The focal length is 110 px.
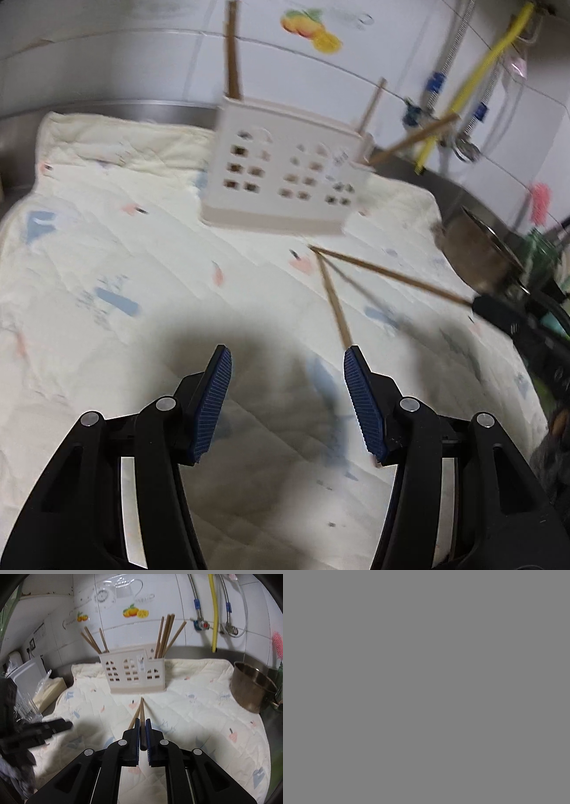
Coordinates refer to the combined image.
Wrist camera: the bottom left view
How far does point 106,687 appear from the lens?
0.413 meters

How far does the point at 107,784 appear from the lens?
0.038 meters

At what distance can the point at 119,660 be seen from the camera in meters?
0.294

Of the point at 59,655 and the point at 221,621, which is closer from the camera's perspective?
the point at 221,621

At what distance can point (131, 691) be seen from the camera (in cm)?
35.0

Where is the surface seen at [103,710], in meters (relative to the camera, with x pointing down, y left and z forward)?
(0.048, 0.112, 0.305)

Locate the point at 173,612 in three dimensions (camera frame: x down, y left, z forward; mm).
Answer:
(-304, -122, 309)

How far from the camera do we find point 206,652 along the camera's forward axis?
351mm

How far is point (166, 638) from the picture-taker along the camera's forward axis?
8.69 inches

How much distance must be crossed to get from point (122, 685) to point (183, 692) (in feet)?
0.632

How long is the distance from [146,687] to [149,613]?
28.2 cm

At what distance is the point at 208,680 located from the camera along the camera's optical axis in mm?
350

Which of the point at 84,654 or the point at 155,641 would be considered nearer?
the point at 155,641

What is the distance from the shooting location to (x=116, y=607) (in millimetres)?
322

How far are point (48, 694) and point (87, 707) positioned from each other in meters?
0.282

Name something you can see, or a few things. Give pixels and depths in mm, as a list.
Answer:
- utensil holder (134, 673): 312 mm

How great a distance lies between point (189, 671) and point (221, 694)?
0.507 ft
